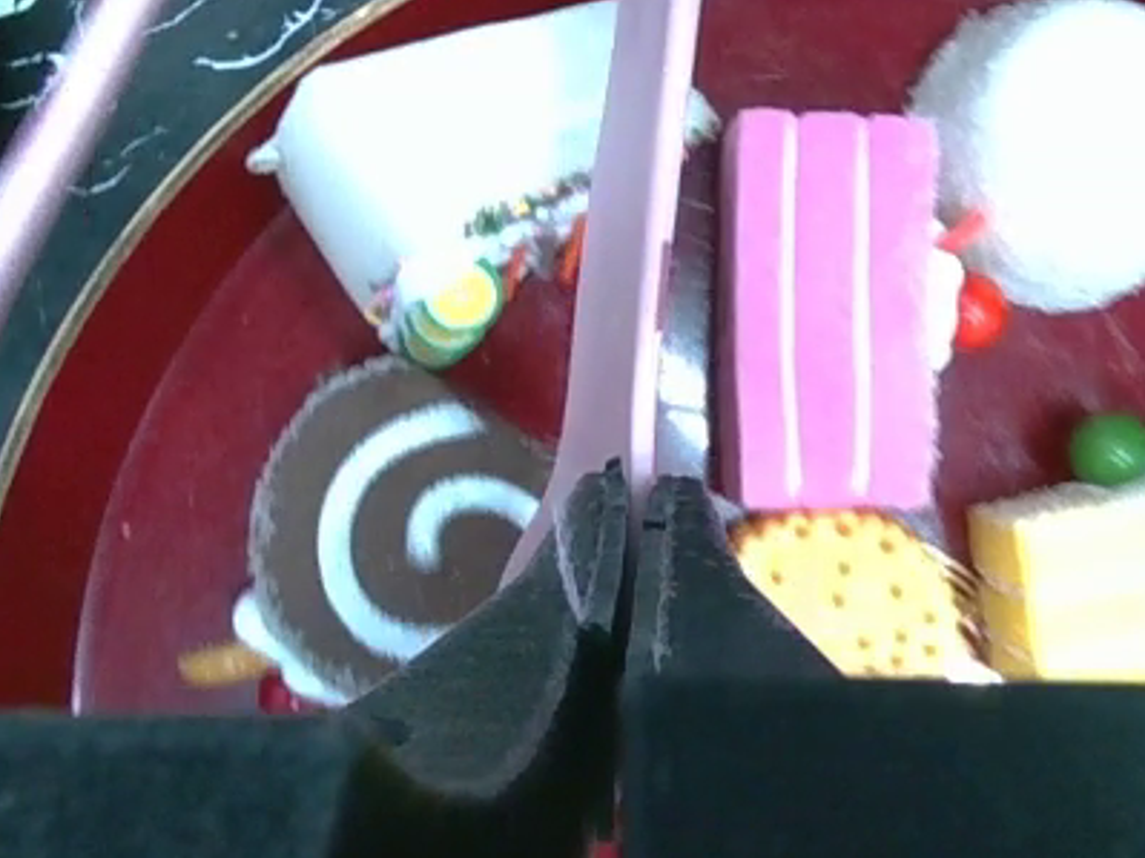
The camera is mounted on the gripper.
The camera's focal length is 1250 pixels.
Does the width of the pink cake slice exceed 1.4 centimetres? yes
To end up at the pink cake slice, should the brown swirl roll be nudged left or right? right
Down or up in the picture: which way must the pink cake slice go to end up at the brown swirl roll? down
